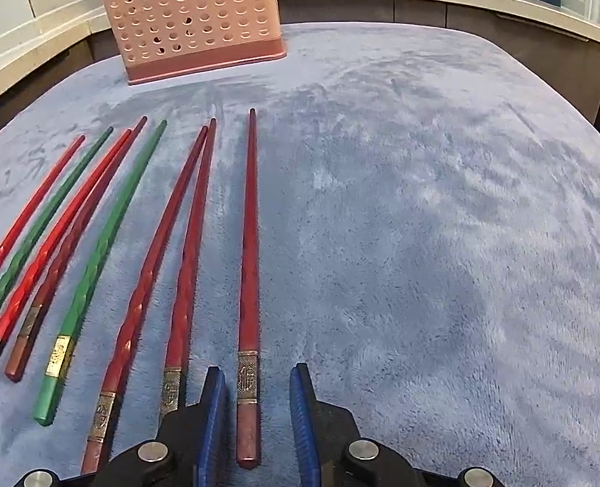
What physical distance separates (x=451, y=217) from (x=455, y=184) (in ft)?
0.098

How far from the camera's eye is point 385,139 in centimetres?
22.8

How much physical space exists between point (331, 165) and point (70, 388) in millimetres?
173

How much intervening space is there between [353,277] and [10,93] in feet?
2.135

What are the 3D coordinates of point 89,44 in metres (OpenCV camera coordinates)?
(-0.468, -0.483, 0.700)

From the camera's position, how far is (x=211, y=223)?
7.29 inches

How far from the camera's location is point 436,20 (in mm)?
691

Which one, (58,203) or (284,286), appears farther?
(58,203)

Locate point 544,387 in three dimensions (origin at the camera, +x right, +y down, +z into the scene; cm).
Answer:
(9.0, 4.8, 11.0)

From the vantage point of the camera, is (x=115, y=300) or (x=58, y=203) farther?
(x=58, y=203)

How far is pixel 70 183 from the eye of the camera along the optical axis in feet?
0.766

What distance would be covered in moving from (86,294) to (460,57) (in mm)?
426

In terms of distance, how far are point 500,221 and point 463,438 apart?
110 mm

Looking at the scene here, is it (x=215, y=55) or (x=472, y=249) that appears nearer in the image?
(x=472, y=249)

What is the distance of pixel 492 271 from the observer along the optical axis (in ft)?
0.489

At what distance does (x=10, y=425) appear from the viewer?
0.108 meters

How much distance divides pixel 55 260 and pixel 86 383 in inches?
3.22

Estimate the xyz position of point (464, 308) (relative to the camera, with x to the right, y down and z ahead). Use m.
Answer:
(0.064, 0.024, 0.137)

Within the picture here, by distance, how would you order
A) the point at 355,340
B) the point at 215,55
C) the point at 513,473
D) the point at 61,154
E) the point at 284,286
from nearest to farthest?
the point at 513,473
the point at 355,340
the point at 284,286
the point at 61,154
the point at 215,55

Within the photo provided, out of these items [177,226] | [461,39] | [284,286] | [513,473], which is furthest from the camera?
[461,39]

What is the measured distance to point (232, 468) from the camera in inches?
3.98

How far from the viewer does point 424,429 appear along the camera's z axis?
10.6 cm

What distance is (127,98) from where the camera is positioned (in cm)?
34.7
